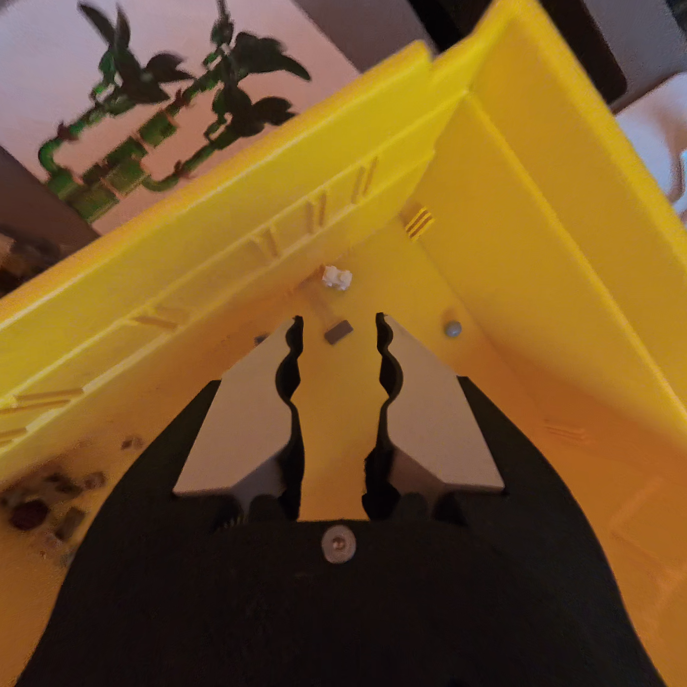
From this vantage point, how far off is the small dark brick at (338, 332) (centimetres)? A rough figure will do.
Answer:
17 centimetres.
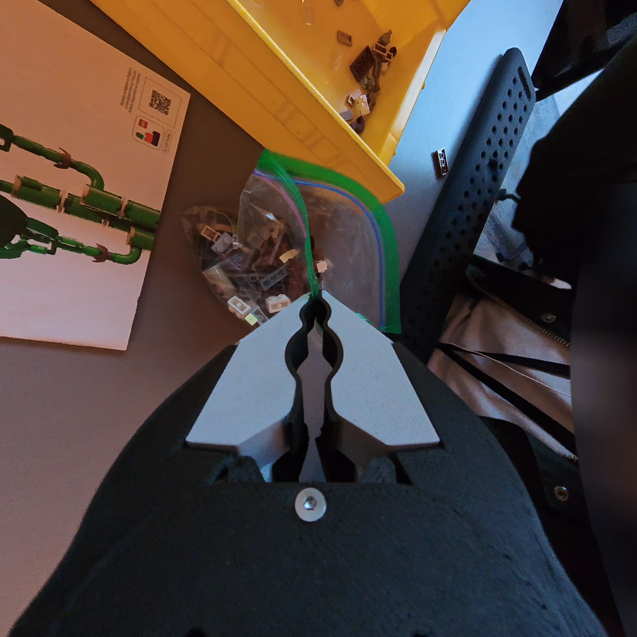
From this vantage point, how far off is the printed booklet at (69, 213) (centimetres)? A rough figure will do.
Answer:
17 centimetres.
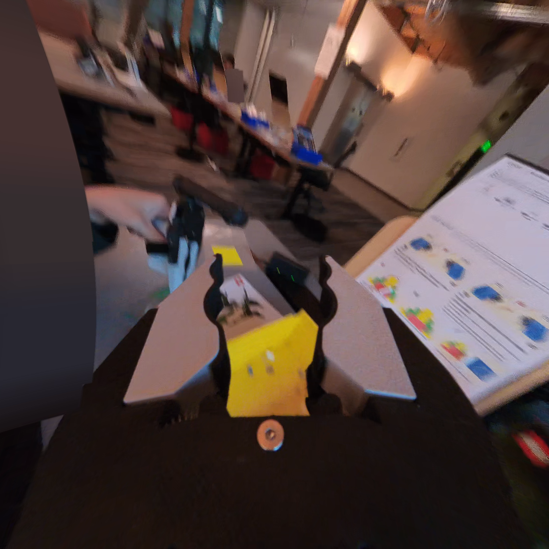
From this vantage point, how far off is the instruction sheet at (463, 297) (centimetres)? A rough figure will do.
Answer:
41 centimetres.
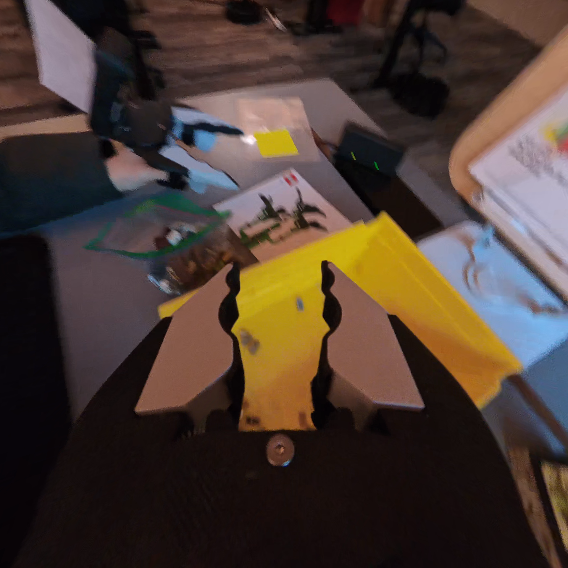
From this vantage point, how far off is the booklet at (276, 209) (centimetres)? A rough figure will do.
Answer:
42 centimetres.
